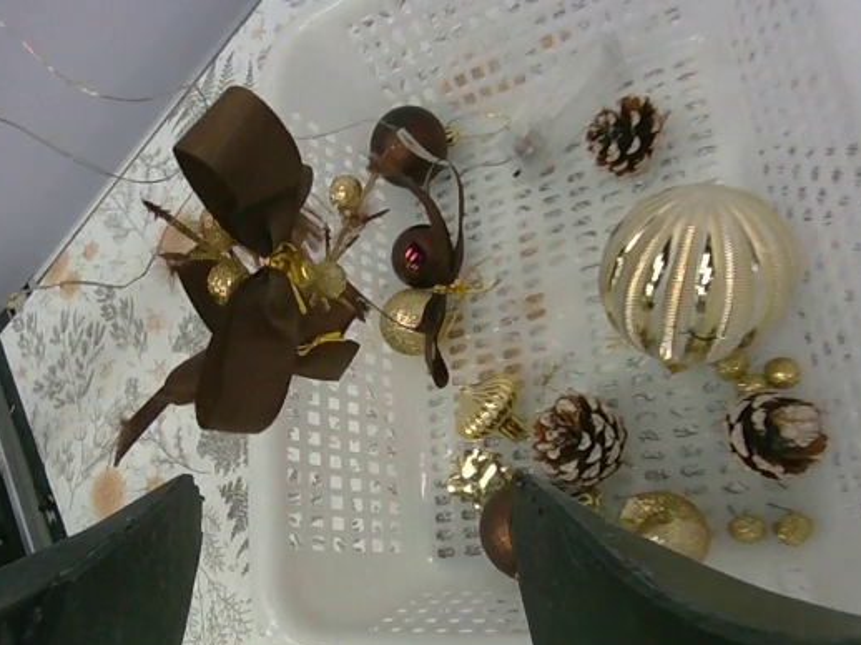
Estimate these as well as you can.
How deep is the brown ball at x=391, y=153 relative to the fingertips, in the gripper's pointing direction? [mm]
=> 282 mm
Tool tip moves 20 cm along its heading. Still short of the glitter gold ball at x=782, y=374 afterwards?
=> nope
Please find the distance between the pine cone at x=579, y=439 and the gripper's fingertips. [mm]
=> 173 mm
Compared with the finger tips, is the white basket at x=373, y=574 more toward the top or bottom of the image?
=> bottom
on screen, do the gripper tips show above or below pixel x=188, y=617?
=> above
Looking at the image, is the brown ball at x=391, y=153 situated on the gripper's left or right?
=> right
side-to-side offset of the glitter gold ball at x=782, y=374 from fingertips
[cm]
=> 19 cm to the right
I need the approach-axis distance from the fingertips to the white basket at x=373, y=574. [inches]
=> 3 in
